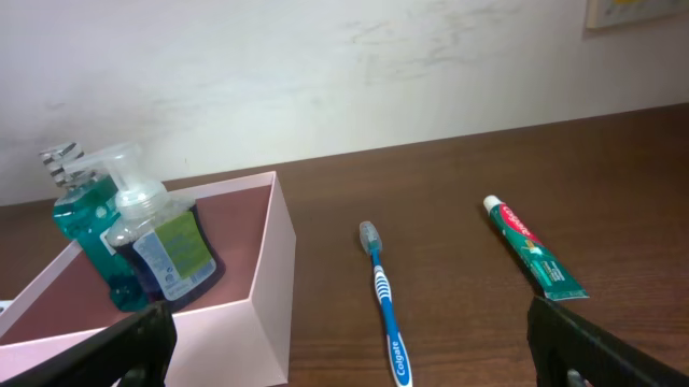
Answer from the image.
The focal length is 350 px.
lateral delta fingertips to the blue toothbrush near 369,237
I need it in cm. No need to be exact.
About 3 cm right.
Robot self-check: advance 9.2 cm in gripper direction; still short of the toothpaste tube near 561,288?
yes
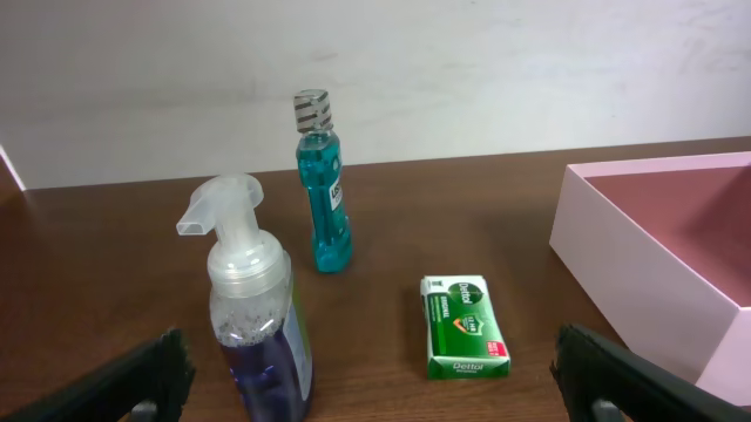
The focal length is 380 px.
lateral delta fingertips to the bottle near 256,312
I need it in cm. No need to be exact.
About 6 cm left.
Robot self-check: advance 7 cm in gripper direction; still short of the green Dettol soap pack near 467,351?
yes
